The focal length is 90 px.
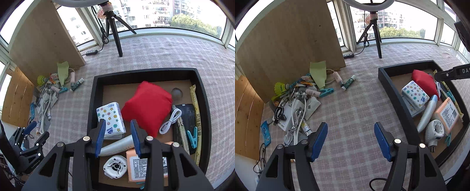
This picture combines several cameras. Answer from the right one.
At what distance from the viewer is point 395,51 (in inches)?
15.56

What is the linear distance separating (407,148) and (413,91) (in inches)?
7.40

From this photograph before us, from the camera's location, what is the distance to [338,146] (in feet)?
0.704

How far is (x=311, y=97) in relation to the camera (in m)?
0.294

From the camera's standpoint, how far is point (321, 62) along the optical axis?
0.333 m

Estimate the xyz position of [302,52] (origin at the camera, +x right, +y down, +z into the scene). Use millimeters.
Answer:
(-192, -186, 286)

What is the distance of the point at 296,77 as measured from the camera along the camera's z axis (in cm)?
34.5

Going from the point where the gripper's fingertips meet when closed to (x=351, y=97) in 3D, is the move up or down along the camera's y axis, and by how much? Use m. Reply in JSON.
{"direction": "up", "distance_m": 0.043}

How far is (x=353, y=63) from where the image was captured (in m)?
0.382

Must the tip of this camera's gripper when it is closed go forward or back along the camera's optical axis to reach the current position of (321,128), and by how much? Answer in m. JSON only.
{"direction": "back", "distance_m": 0.035}

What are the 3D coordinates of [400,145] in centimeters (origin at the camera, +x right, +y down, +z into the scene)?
(4.4, 4.1, 6.5)

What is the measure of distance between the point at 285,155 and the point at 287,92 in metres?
0.327

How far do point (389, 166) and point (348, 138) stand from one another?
0.442 ft

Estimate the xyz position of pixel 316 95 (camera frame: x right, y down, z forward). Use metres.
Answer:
(-0.120, -0.013, 0.296)

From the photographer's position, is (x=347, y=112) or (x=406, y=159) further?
(x=347, y=112)

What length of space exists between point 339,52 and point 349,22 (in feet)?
0.562

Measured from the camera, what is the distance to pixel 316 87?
0.321 m

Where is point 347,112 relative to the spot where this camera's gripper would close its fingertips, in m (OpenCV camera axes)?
(-0.010, 0.003, 0.132)

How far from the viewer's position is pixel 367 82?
309 millimetres

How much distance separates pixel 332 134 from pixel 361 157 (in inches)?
3.97

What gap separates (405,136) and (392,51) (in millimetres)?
417

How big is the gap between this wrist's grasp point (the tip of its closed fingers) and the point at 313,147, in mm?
72

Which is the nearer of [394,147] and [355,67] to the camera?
[394,147]

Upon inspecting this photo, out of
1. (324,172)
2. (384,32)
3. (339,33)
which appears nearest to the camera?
(324,172)

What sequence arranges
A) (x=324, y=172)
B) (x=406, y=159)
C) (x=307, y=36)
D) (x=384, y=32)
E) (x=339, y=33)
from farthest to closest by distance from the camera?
(x=384, y=32)
(x=339, y=33)
(x=307, y=36)
(x=324, y=172)
(x=406, y=159)

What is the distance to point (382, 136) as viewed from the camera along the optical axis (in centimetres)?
8.2

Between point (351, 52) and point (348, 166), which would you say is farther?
point (351, 52)
